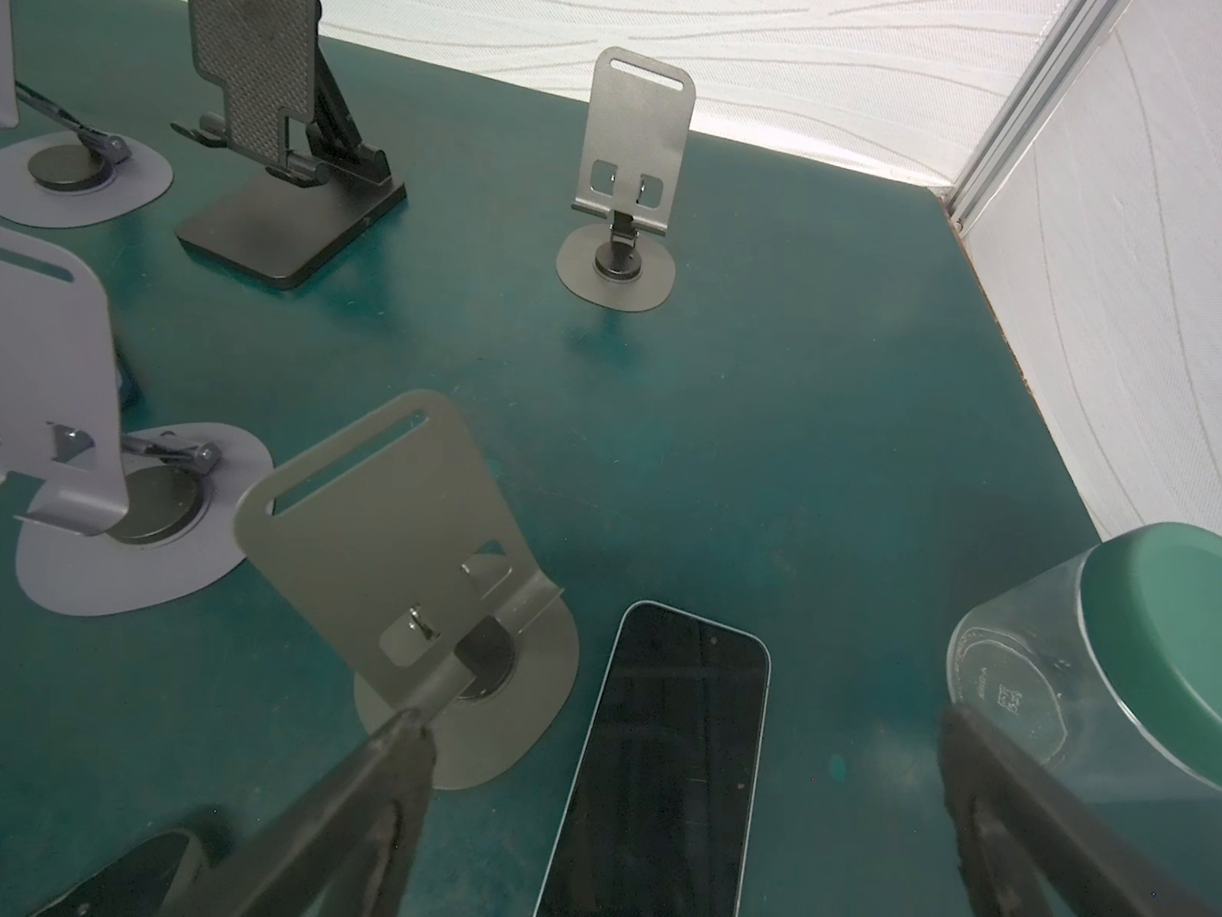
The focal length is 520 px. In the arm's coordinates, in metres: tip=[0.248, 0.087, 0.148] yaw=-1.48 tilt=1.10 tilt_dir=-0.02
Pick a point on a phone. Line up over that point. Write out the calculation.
Phone: pixel (654, 832)
Where the gripper would land: (605, 790)
Gap right in the picture ≈ 0.019 m
Gap up in the picture ≈ -0.013 m
Picture right, in the arm's axes = (cos(yaw), sin(yaw)) = (cos(-1.48), sin(-1.48)) = (0.091, -0.996)
Picture up, in the arm's axes = (-sin(yaw), cos(yaw)) = (0.996, 0.091)
Move = gap right * picture right + gap up * picture up = 0.019 * (0.091, -0.996) + (-0.013) * (0.996, 0.091) = (-0.011, -0.020) m
New position = tip + move = (0.248, 0.087) + (-0.011, -0.020) = (0.237, 0.067) m
Distance to move = sqrt((-0.011)^2 + (-0.020)^2) = 0.023 m
Lined up before moving (within 0.02 m)? 0.023 >= 0.02, so no
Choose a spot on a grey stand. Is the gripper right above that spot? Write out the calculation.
Grey stand: pixel (399, 558)
Where the gripper would land: (605, 790)
Gap right in the picture ≈ -0.071 m
Gap up in the picture ≈ 0.048 m
Picture right, in the arm's axes = (cos(yaw), sin(yaw)) = (cos(-1.48), sin(-1.48)) = (0.091, -0.996)
Picture up, in the arm's axes = (-sin(yaw), cos(yaw)) = (0.996, 0.091)
Move = gap right * picture right + gap up * picture up = -0.071 * (0.091, -0.996) + 0.048 * (0.996, 0.091) = (0.041, 0.075) m
New position = tip + move = (0.248, 0.087) + (0.041, 0.075) = (0.289, 0.162) m
Distance to move = sqrt(0.041^2 + 0.075^2) = 0.085 m
Lined up (within 0.02 m)? 0.085 >= 0.02, so no
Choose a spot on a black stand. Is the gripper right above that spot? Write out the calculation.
Black stand: pixel (292, 218)
Where the gripper would land: (605, 790)
Gap right in the picture ≈ -0.216 m
Gap up in the picture ≈ 0.278 m
Picture right, in the arm's axes = (cos(yaw), sin(yaw)) = (cos(-1.48), sin(-1.48)) = (0.091, -0.996)
Picture up, in the arm's axes = (-sin(yaw), cos(yaw)) = (0.996, 0.091)
Move = gap right * picture right + gap up * picture up = -0.216 * (0.091, -0.996) + 0.278 * (0.996, 0.091) = (0.257, 0.240) m
New position = tip + move = (0.248, 0.087) + (0.257, 0.240) = (0.505, 0.327) m
Distance to move = sqrt(0.257^2 + 0.240^2) = 0.352 m
Lined up (within 0.02 m)? 0.352 >= 0.02, so no
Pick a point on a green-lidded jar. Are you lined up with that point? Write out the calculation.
Green-lidded jar: pixel (1152, 663)
Where the gripper would land: (605, 790)
Gap right in the picture ≈ 0.164 m
Gap up in the picture ≈ 0.028 m
Picture right, in the arm's axes = (cos(yaw), sin(yaw)) = (cos(-1.48), sin(-1.48)) = (0.091, -0.996)
Picture up, in the arm's axes = (-sin(yaw), cos(yaw)) = (0.996, 0.091)
Move = gap right * picture right + gap up * picture up = 0.164 * (0.091, -0.996) + 0.028 * (0.996, 0.091) = (0.043, -0.161) m
New position = tip + move = (0.248, 0.087) + (0.043, -0.161) = (0.291, -0.074) m
Distance to move = sqrt(0.043^2 + (-0.161)^2) = 0.167 m
Lined up (within 0.02 m)? 0.167 >= 0.02, so no
